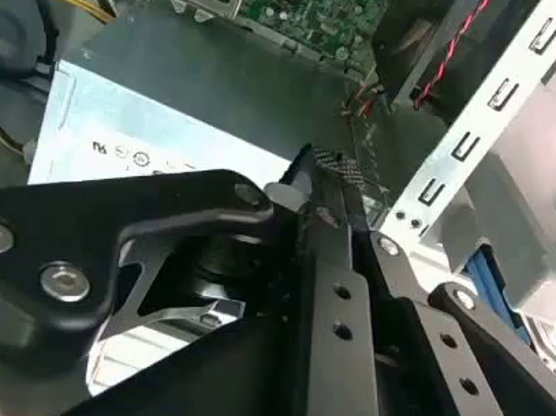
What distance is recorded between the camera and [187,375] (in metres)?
0.073

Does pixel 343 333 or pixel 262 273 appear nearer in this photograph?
pixel 343 333

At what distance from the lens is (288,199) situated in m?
0.133

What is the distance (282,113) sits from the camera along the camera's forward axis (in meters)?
0.253

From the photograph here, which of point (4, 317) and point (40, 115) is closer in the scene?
point (4, 317)

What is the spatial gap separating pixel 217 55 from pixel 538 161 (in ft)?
0.789

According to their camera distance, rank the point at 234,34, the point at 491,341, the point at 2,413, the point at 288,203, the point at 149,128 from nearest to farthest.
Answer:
the point at 2,413, the point at 491,341, the point at 288,203, the point at 149,128, the point at 234,34

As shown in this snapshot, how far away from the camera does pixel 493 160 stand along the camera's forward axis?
36.9 cm

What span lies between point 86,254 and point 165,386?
2.3 cm

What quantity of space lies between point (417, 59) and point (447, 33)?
0.015 metres

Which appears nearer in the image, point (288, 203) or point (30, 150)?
point (288, 203)

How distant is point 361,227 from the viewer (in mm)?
132

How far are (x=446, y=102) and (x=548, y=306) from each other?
13.5cm

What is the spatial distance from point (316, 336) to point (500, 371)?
45mm

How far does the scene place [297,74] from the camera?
308 mm

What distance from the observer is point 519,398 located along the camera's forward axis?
3.84 inches

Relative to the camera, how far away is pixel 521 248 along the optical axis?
11.27 inches

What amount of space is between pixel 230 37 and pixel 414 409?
262 millimetres

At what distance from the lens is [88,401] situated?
6.4cm

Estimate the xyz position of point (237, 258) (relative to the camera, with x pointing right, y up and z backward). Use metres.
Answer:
(-0.008, -0.010, -0.110)

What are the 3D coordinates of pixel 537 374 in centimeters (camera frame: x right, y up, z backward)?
(4.8, -3.1, -9.8)

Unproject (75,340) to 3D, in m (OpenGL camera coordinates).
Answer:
(-0.026, -0.017, -0.069)

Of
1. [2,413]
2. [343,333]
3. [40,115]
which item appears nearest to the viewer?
[2,413]
